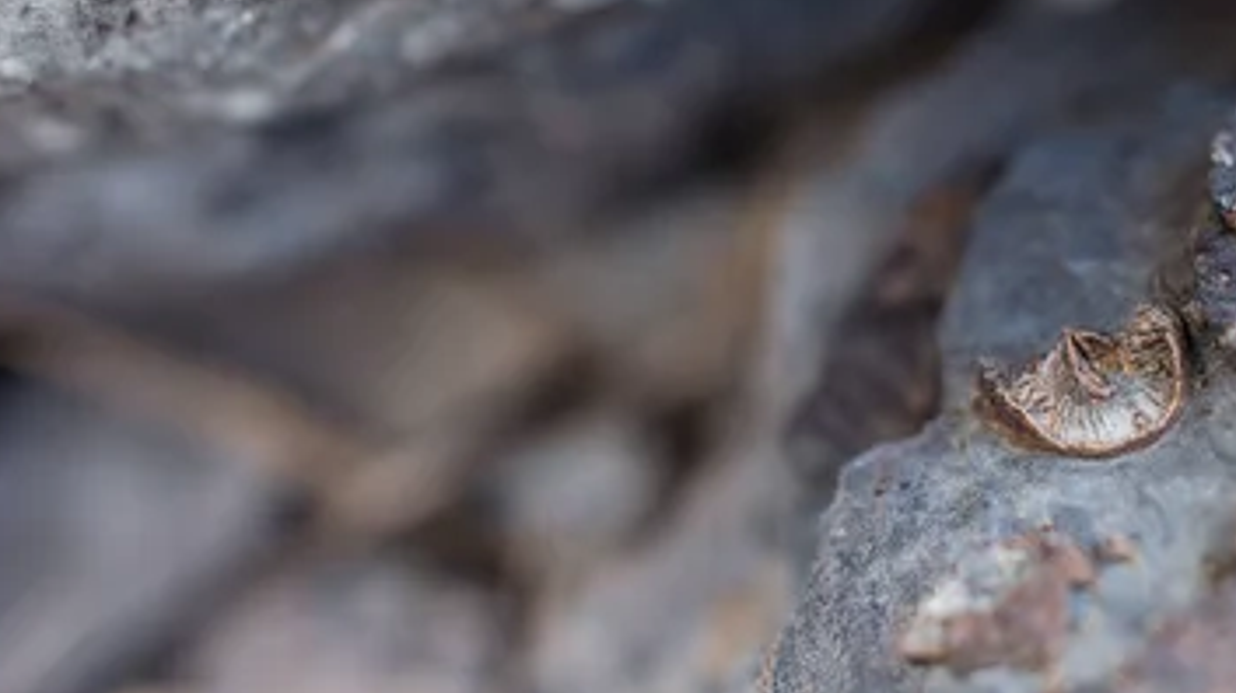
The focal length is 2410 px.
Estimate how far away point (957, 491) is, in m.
0.177
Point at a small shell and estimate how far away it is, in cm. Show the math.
Location: (1097, 390)
Edge pixels: (992, 418), (1185, 362)
Size in pixels = sqrt((1185 - 992)**2 + (418 - 362)**2) = 201 px
Real size ~ 1.5 cm
Distance = focal length * real size / size in pixels = 2410 * 1.5 / 201 = 18.0 cm
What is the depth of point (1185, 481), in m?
0.170
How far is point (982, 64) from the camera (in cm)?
24.2
